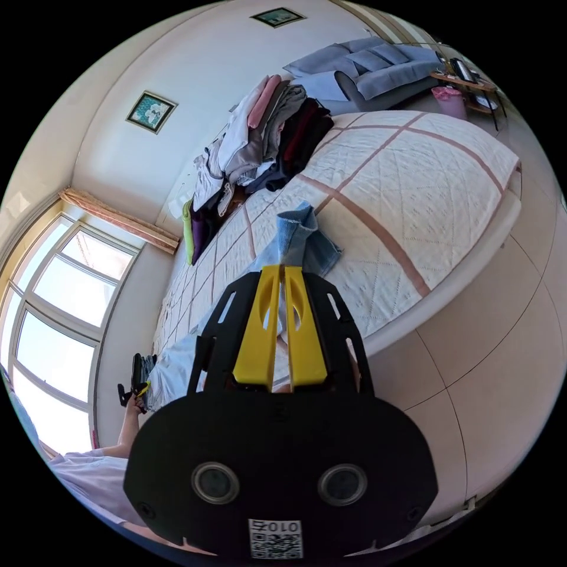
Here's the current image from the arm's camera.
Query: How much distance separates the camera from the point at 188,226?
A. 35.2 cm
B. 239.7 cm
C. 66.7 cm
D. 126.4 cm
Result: C
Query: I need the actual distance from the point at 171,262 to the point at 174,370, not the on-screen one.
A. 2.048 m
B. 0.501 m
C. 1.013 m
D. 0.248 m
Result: A
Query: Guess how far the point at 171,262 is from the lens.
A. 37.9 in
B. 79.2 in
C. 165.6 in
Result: B
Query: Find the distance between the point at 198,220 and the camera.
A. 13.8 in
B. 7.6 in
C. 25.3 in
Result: C
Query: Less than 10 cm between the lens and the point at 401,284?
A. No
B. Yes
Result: A
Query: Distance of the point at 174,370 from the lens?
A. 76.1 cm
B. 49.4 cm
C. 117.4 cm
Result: B
